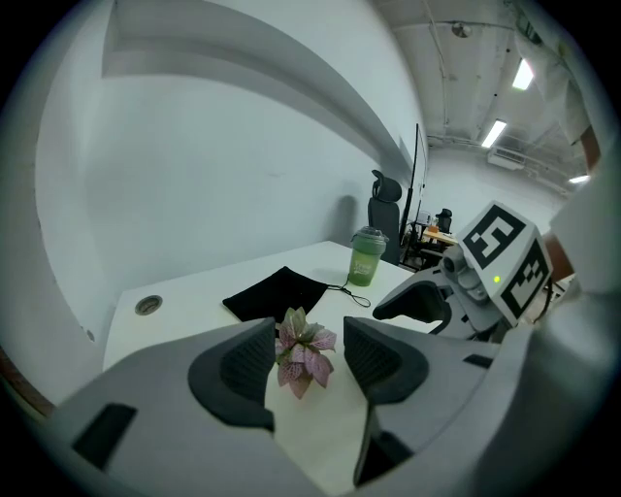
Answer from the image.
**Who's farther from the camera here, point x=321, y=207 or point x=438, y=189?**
point x=438, y=189

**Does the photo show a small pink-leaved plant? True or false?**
true

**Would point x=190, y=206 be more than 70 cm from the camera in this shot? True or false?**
false

